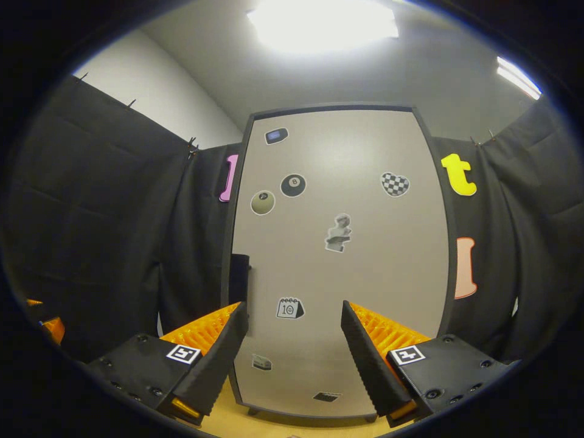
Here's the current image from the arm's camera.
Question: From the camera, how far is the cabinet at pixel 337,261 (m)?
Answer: about 0.263 metres

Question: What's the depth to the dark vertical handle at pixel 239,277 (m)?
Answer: about 0.273 metres

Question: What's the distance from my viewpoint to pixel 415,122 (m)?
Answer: about 0.300 metres

